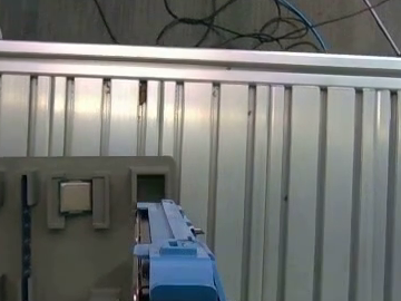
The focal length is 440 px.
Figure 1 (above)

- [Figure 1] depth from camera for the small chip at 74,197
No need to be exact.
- Close to 45 cm.
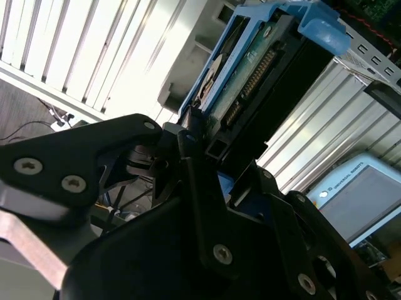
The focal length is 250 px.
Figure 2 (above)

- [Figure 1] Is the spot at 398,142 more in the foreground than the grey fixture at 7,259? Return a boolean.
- False
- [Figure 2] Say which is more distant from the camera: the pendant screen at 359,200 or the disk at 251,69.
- The pendant screen, it's more distant.
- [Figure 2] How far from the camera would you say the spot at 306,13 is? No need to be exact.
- Looks like 9 cm.
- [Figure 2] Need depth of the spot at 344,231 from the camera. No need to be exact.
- It's 63 cm away.
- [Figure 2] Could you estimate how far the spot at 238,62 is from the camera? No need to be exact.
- The depth is 14 cm.
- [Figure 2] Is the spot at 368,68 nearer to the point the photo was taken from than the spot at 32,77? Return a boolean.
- True
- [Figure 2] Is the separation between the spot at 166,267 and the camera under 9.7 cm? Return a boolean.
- True
